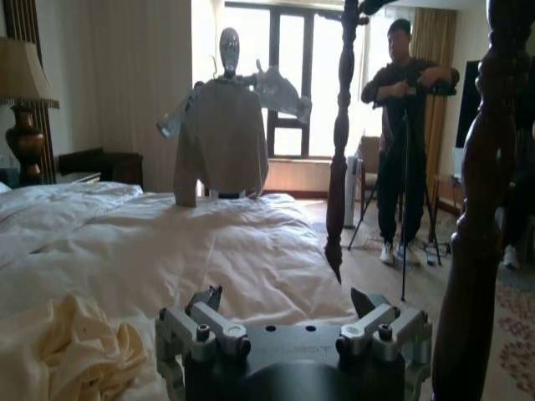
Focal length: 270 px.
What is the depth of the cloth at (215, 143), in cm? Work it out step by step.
Physical span ≈ 48.8 cm
Edges: (178, 143), (265, 143)
Span in pixels = 265 − 178 = 87 px
Depth = focal length × physical span ÷ span in pixels = 270 × 48.8 ÷ 87 = 151.4 cm
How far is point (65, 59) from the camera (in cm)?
271.1
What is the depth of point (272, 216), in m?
1.371
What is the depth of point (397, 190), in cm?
255.6
